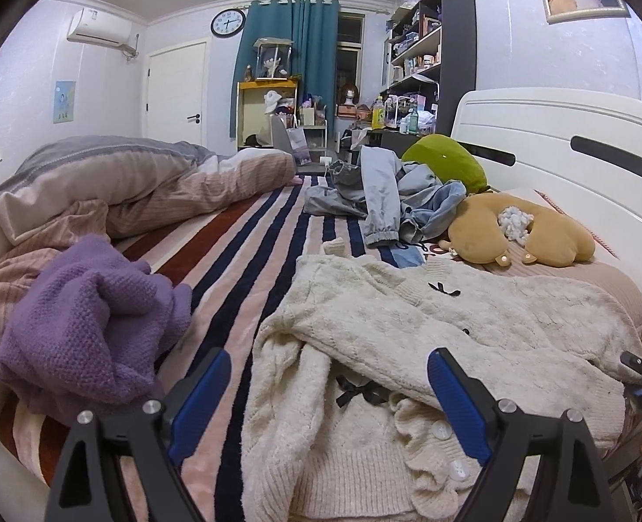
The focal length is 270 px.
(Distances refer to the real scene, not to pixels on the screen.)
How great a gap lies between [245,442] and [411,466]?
140mm

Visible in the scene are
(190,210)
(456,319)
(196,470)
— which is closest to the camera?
(196,470)

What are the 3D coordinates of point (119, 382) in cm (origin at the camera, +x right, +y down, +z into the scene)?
(-15.4, 8.8, 14.5)

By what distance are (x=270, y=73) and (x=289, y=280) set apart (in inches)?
108.28

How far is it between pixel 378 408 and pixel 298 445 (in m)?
0.09

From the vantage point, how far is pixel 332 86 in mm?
2451

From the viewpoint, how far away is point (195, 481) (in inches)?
5.95

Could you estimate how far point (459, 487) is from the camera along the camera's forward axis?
0.14 metres

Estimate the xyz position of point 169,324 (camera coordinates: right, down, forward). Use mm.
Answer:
(-170, 69, 260)

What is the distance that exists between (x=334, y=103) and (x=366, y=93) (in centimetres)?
40.5

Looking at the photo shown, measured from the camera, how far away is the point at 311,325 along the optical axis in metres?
0.27

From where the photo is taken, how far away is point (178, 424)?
0.06 m

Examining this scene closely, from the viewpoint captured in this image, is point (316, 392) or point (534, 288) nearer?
point (316, 392)

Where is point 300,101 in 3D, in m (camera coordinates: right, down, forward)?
(-0.225, -1.690, 2.469)

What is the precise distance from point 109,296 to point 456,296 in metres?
0.45

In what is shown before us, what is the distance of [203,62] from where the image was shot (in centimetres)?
229.8

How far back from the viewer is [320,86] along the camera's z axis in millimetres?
2446

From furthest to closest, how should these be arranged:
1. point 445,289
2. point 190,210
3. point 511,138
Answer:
1. point 511,138
2. point 190,210
3. point 445,289

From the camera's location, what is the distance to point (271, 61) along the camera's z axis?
220.4cm

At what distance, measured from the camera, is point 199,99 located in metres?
2.53

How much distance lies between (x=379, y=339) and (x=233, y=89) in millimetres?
3129

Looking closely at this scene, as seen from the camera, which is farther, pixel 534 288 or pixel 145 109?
pixel 145 109

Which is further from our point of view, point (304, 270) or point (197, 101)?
point (197, 101)
